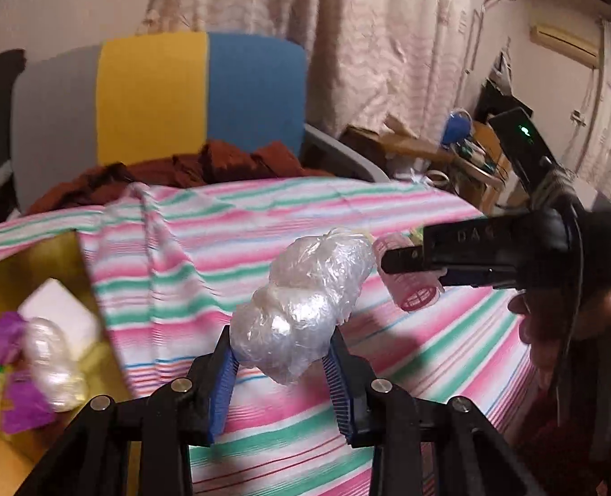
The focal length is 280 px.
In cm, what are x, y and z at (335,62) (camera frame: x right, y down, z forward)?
(13.0, -69.8, 87.4)

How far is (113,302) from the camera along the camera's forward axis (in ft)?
0.716

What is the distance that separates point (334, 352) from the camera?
10.1 centimetres

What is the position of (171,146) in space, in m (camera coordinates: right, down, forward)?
(-0.430, -0.338, 0.785)

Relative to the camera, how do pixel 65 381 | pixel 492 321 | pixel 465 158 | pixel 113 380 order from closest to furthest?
pixel 65 381 → pixel 113 380 → pixel 492 321 → pixel 465 158

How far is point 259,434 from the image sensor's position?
160 millimetres

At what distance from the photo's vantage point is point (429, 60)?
111.7 cm

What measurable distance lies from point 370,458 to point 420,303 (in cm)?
12.2

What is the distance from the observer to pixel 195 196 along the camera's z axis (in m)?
0.393

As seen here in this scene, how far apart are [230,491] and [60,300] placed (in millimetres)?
218

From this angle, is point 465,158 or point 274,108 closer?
point 274,108

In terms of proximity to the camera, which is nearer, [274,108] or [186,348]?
[186,348]

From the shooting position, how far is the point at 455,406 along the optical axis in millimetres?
67

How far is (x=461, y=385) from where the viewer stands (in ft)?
0.738

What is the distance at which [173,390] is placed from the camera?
0.069 metres

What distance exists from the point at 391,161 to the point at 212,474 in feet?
3.911

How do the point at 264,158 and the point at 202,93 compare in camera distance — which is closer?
the point at 264,158

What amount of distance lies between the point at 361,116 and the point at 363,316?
3.232ft

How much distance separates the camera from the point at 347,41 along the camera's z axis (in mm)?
840

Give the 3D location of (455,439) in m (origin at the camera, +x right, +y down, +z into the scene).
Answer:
(0.043, 0.052, 0.055)

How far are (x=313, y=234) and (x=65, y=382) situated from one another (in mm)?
340

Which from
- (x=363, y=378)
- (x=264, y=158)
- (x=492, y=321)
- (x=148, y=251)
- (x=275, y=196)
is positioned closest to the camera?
(x=363, y=378)

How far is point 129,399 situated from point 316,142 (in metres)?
0.946
